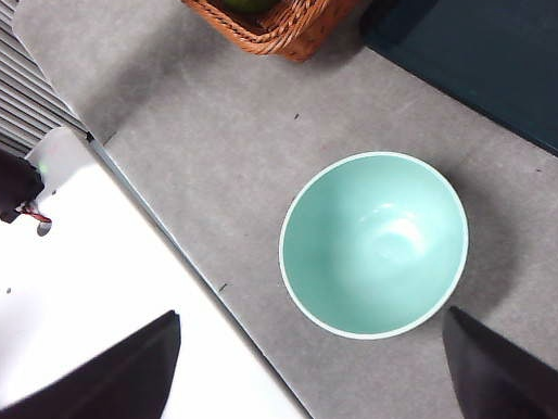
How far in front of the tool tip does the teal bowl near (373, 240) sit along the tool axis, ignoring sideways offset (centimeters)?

22.2

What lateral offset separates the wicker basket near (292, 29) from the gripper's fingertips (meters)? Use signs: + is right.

-0.015

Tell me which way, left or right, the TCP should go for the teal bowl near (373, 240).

right

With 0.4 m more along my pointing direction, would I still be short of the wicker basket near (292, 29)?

no

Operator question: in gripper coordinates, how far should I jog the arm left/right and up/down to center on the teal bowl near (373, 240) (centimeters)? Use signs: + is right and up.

[4.5, -8.1]

